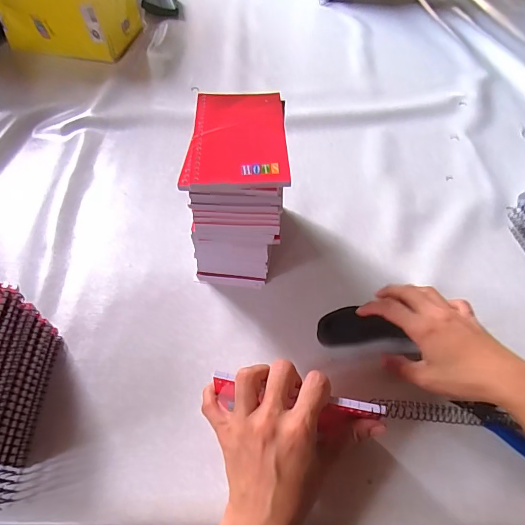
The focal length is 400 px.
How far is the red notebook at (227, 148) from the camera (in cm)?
34.9
